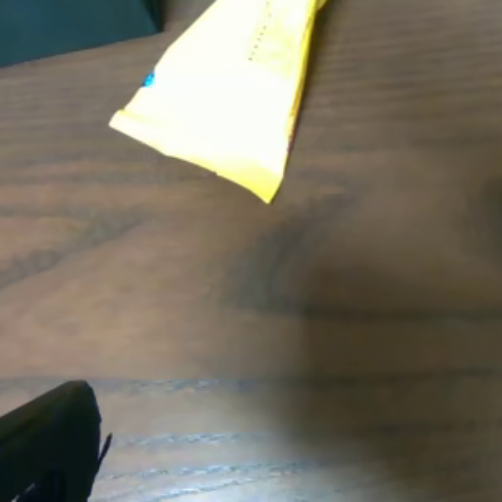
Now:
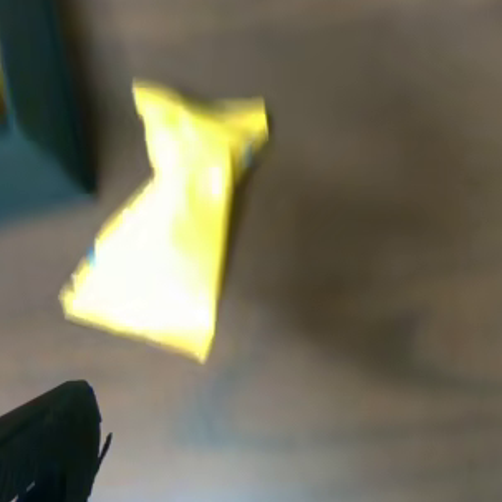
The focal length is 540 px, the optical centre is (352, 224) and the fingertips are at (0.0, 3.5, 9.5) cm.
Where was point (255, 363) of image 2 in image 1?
[329, 217]
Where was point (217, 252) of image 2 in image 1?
[296, 81]
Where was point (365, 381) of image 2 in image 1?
[463, 251]
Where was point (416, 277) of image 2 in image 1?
out of view
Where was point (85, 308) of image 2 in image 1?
[133, 127]
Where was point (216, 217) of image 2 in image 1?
[295, 38]
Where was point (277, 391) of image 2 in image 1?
[353, 251]
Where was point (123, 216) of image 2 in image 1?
[188, 28]
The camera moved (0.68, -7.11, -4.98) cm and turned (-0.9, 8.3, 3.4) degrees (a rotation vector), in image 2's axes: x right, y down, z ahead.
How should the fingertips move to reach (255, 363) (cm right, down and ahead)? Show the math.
Match in image 1: (329, 217)
Lens distortion: small
With the camera's turn undone = (329, 217) rotated by (0.9, -8.3, -3.4) degrees = (249, 212)
Parallax in y = 212 - 363 = -151 px
Pixels from centre = 212 - 224 = -12 px
Depth = (focal length * move down - pixels from centre * move ahead) / parallax = (540 * (-7.11) - (-12) * (-4.98)) / (-151) = (-3839.4 - 59.76) / (-151) = -3899.16 / (-151) = 25.8 cm
Right of the camera = (x - centre x) * depth / focal length = (255 - 352) * 25.8 / 540 = -4.6 cm
Down from the camera = (y - centre y) * depth / focal length = (363 - 224) * 25.8 / 540 = 6.6 cm
From the fingertips = (right, down, depth) - fingertips = (-4.6, 6.6, 25.8) - (0.0, 3.5, 9.5) = (-4.6, 3.1, 16.3) cm
If I closed now, would that point be between the fingertips? no
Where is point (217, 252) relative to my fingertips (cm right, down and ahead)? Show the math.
Match in image 1: (296, 81)
Lens distortion: small
With the camera's turn undone = (296, 81) rotated by (0.9, -8.3, -3.4) degrees = (206, 74)
Parallax in y = 74 - 252 = -178 px
Pixels from centre = 74 - 224 = -150 px
Depth = (focal length * move down - pixels from centre * move ahead) / parallax = (540 * (-7.11) - (-150) * (-4.98)) / (-178) = (-3839.4 - 747) / (-178) = -4586.4 / (-178) = 25.8 cm
Right of the camera = (x - centre x) * depth / focal length = (217 - 352) * 25.8 / 540 = -6.5 cm
Down from the camera = (y - centre y) * depth / focal length = (252 - 224) * 25.8 / 540 = 1.3 cm
From the fingertips = (right, down, depth) - fingertips = (-6.5, 1.3, 25.8) - (0.0, 3.5, 9.5) = (-6.5, -2.2, 16.3) cm
If I closed now, would that point be between the fingertips? no
